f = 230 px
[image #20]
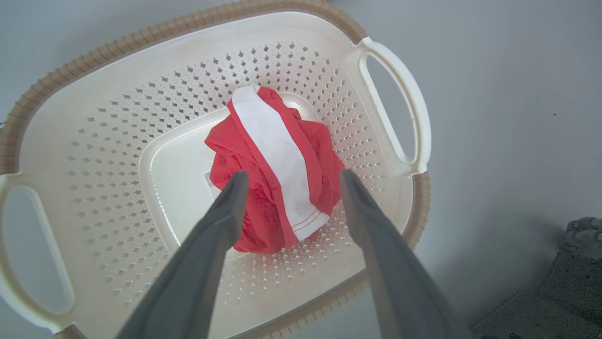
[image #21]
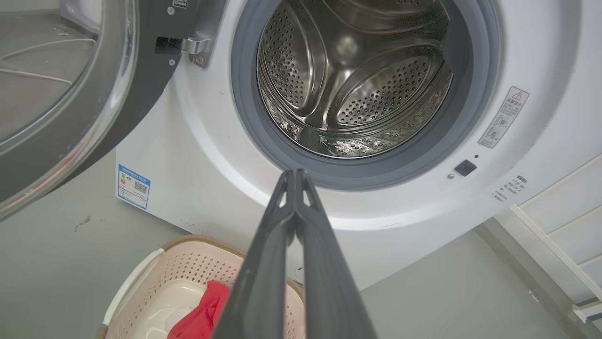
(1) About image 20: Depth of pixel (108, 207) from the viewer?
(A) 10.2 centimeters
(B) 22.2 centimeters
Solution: (B) 22.2 centimeters
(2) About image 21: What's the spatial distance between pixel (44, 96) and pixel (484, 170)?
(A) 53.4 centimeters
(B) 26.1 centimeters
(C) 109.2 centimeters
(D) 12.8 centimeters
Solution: (A) 53.4 centimeters
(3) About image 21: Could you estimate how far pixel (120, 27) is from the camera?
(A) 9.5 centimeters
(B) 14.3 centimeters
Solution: (B) 14.3 centimeters
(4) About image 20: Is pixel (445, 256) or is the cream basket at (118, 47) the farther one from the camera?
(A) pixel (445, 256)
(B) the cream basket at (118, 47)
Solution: (A) pixel (445, 256)
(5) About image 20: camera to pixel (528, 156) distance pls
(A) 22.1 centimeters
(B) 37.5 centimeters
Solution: (B) 37.5 centimeters
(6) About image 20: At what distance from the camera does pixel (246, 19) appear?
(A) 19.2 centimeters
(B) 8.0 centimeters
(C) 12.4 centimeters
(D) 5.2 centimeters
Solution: (A) 19.2 centimeters
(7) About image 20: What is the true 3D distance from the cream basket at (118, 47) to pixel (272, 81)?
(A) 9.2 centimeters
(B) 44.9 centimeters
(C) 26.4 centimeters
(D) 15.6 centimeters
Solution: (D) 15.6 centimeters
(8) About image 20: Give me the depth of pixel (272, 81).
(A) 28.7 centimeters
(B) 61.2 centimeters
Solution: (A) 28.7 centimeters
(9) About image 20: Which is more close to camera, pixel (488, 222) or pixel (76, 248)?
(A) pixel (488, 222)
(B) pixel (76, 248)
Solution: (B) pixel (76, 248)
